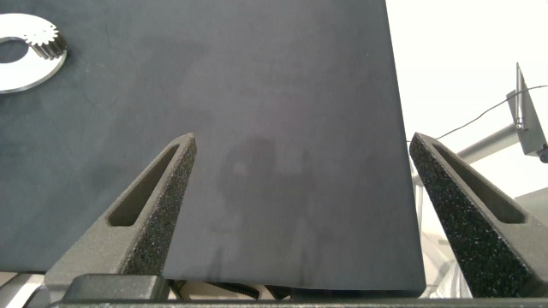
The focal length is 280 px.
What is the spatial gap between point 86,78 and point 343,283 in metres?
0.459

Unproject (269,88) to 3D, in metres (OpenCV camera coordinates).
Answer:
(-0.014, -0.105, 0.444)

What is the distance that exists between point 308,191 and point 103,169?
0.891 feet

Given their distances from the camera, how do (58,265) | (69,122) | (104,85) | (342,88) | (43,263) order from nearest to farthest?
(58,265)
(43,263)
(69,122)
(104,85)
(342,88)

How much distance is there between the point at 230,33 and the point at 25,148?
1.108 ft

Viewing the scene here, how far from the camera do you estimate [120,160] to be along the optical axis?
1.194 feet

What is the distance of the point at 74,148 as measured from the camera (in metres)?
0.361

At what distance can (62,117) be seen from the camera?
1.232 feet

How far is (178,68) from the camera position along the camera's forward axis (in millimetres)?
434

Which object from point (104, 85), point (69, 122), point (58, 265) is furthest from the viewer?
point (104, 85)

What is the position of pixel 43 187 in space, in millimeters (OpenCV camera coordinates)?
(-287, 41, 337)

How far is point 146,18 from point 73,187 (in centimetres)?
29.9

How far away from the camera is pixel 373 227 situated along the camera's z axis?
1.247 feet

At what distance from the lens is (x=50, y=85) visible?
15.42 inches

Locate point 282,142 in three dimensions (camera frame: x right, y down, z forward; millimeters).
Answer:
(6, -18, 410)

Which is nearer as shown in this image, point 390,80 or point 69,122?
point 69,122

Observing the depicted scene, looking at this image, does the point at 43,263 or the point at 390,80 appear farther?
the point at 390,80

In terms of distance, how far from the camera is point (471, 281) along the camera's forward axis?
8.5 cm

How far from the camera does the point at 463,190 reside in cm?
8.9

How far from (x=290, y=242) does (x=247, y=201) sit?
7.7 centimetres

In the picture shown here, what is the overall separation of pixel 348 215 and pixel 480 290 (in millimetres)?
306

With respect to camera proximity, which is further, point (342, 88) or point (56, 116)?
point (342, 88)

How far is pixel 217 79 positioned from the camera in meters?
0.436
